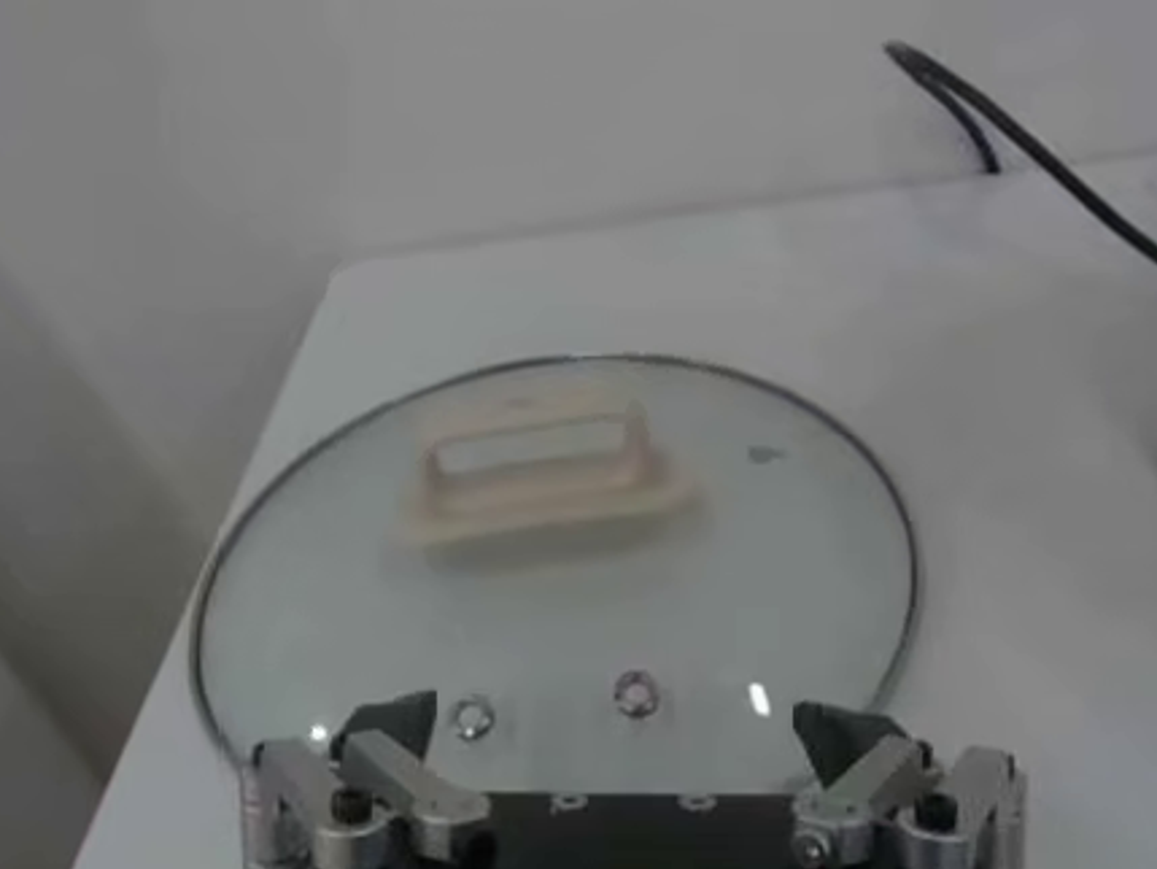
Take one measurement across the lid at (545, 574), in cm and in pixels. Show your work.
True size ≈ 27.8 cm
Edge pixels: (209, 574), (915, 574)
Apparent size = 915 - 209 = 706 px
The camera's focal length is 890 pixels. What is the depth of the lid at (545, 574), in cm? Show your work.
Distance from the camera = focal length * true size / apparent size = 890 * 27.8 / 706 = 35.0 cm
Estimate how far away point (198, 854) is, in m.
0.275
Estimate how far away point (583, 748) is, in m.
0.280
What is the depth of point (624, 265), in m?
0.554
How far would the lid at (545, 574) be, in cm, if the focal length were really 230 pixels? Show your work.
Distance from the camera = focal length * true size / apparent size = 230 * 27.8 / 706 = 9.1 cm
